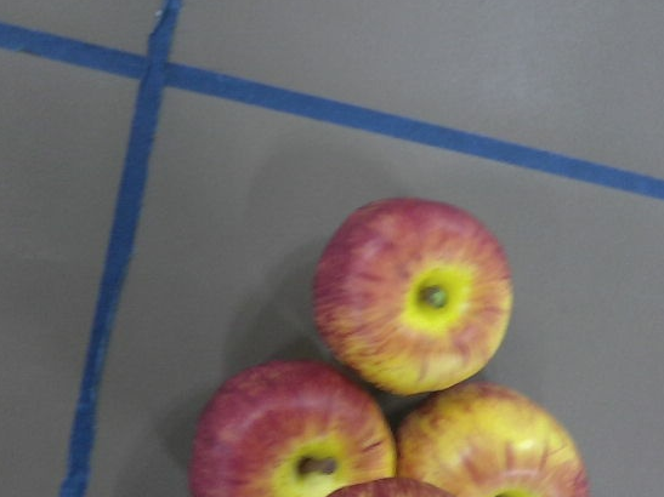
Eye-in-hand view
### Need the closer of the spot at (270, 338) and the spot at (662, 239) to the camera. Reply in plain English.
Between the spot at (662, 239) and the spot at (270, 338), the nearer to the camera turns out to be the spot at (270, 338).

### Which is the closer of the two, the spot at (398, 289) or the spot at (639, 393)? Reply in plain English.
In the depth comparison of the spot at (398, 289) and the spot at (639, 393), the closer one is the spot at (398, 289).

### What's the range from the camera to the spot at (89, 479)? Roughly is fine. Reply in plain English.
The photo places the spot at (89, 479) at a depth of 224 mm.

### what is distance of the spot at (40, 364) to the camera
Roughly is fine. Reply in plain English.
The z-distance from the camera to the spot at (40, 364) is 222 mm.

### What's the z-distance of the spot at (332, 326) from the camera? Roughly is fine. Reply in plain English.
The photo places the spot at (332, 326) at a depth of 197 mm.

